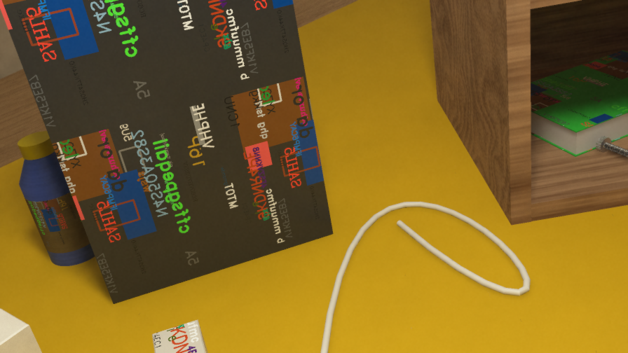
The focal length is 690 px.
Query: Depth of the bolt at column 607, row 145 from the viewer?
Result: Roughly 625 millimetres.
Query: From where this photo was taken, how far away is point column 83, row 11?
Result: The camera is 473 millimetres from point column 83, row 11.
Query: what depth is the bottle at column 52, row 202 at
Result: That's 608 millimetres.
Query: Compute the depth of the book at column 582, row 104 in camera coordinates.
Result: It's about 667 millimetres away.
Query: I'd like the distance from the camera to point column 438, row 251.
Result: Approximately 563 millimetres.
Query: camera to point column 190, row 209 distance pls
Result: 562 millimetres or so.
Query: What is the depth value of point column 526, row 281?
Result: The depth is 513 millimetres.
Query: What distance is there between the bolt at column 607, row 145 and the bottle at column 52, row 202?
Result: The distance is about 499 millimetres.
